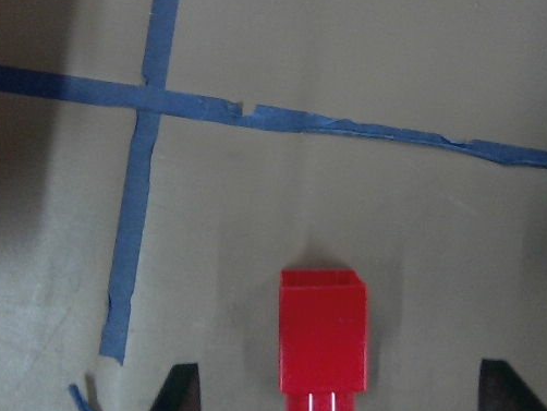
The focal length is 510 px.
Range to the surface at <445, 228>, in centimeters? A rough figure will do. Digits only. 21
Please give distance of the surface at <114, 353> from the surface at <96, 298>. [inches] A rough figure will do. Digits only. 1
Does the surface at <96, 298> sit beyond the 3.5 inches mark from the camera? yep
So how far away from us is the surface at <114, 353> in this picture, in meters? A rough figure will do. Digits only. 0.21
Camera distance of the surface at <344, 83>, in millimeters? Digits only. 204
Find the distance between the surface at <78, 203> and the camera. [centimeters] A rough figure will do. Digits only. 21
